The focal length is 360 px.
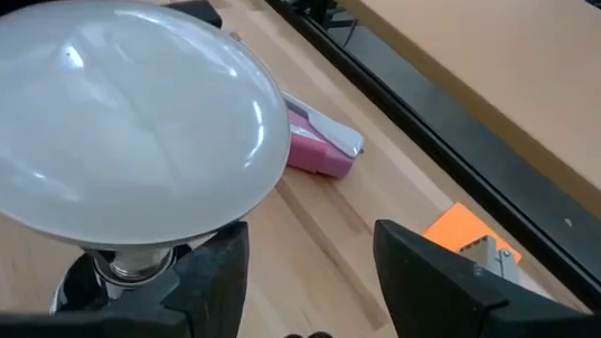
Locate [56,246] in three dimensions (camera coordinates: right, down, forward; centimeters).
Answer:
(-16.8, 5.3, 24.0)

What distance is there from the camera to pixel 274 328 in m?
0.246

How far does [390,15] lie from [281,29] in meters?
0.157

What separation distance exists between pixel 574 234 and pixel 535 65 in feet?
0.937

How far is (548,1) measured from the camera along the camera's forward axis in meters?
0.791

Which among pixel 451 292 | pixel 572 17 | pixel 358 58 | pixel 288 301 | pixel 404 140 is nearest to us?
pixel 451 292

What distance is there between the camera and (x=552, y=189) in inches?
16.49

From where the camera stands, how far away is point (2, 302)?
208mm

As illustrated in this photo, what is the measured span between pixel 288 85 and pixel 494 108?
0.242m

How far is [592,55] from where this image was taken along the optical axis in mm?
636

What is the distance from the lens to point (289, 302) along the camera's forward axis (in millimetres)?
262

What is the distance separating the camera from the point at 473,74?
479 mm

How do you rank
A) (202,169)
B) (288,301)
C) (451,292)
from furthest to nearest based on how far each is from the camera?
(288,301) → (202,169) → (451,292)

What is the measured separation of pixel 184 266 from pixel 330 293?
0.723 ft

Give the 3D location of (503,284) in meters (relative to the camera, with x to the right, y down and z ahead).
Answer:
(0.038, 0.022, 0.070)

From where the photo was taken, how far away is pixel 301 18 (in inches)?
21.39

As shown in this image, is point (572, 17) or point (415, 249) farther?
point (572, 17)

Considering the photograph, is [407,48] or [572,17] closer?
[407,48]

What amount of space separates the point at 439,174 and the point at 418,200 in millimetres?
59

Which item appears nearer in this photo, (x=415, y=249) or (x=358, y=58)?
(x=415, y=249)

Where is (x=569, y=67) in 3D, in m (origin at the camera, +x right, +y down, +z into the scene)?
(0.402, -0.151, 0.573)

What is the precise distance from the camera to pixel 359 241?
319mm

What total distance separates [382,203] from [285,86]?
0.608ft
